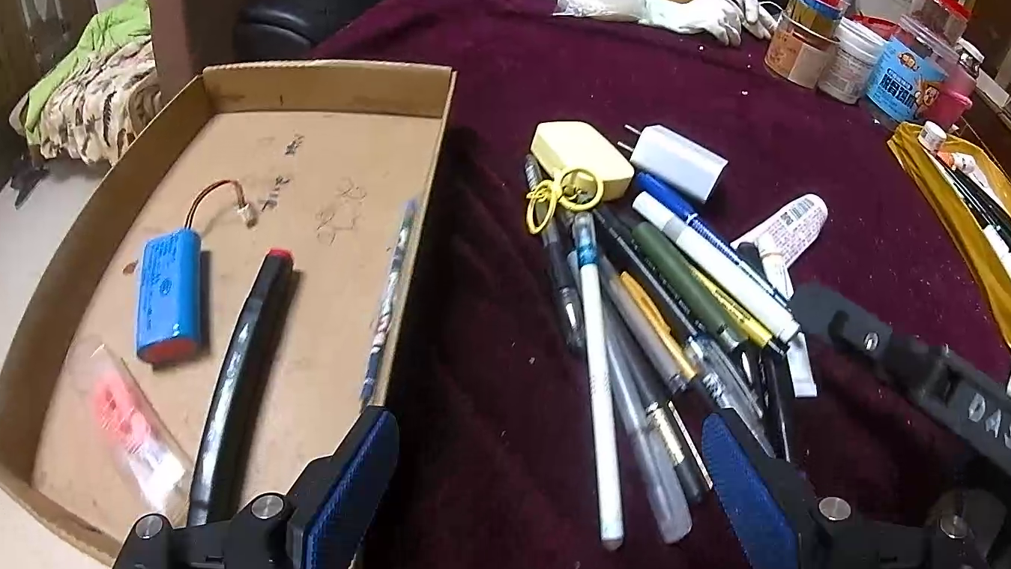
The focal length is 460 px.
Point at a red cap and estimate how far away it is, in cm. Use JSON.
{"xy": [281, 253], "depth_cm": 18.9}
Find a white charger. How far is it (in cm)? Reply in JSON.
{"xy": [681, 159], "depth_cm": 27.5}
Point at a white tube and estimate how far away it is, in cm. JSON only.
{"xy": [788, 228], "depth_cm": 28.7}
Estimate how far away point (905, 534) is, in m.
0.06
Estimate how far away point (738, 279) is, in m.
0.23
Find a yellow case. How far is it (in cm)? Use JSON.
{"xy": [581, 159], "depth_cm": 27.4}
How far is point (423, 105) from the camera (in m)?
0.29
